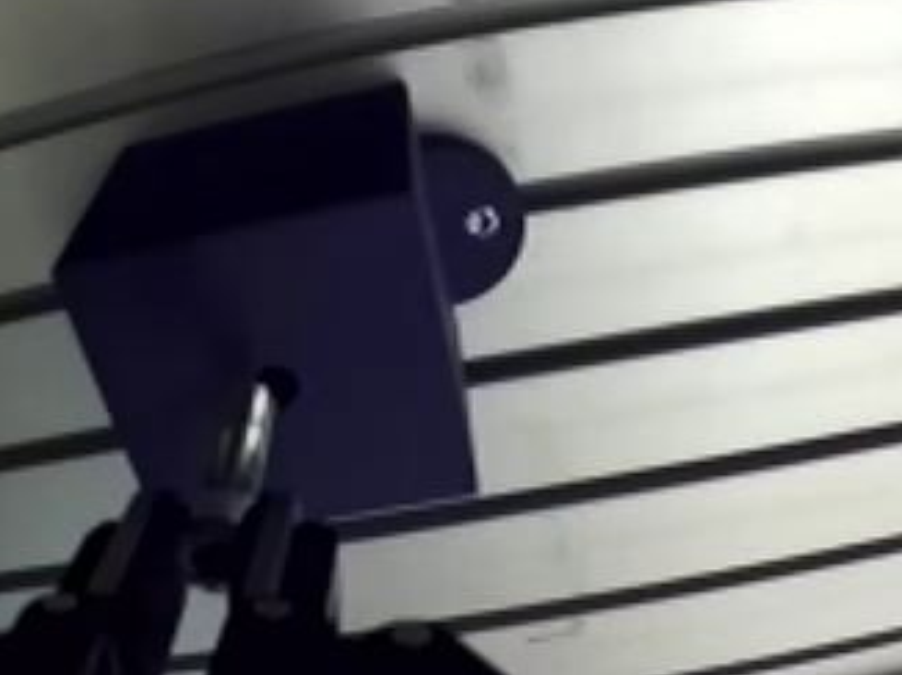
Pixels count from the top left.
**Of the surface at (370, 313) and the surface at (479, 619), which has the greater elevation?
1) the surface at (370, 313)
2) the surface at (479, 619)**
1

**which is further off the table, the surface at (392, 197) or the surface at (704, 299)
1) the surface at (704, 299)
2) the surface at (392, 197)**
2

